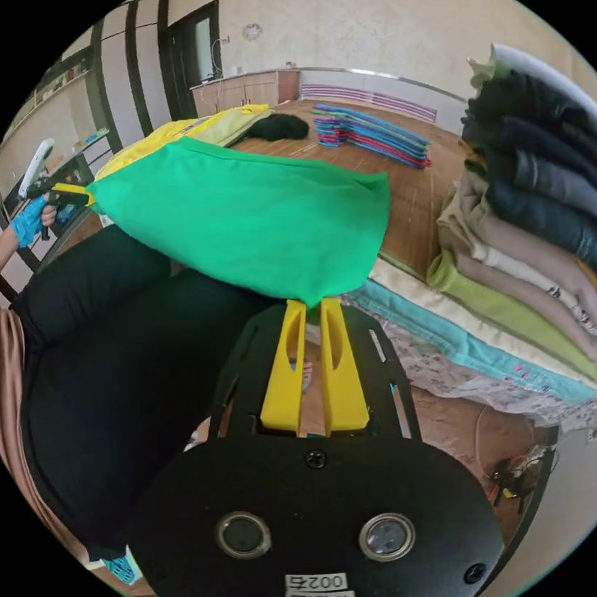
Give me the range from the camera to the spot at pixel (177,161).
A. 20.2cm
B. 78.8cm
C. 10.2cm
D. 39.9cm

D

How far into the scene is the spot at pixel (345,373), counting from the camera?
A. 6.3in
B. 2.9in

B

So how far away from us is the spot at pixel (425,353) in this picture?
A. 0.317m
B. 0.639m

A

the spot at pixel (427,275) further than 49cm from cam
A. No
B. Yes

A

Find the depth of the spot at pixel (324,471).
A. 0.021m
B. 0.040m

B

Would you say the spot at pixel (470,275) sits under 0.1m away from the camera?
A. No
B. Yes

A

